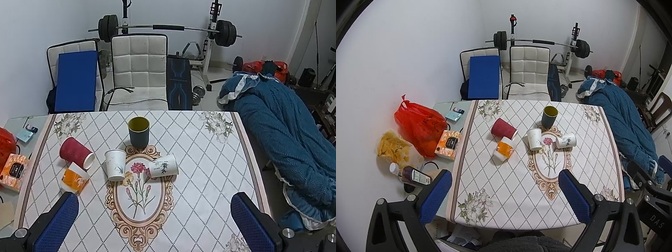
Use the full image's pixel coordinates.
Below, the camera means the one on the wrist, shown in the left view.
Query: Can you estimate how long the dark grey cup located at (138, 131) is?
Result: Estimated 0.122 m.
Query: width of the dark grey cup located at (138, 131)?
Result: Probably around 0.067 m.
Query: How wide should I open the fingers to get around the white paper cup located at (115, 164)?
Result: Around 0.064 m across.
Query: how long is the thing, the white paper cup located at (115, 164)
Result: It comes to about 0.104 m.
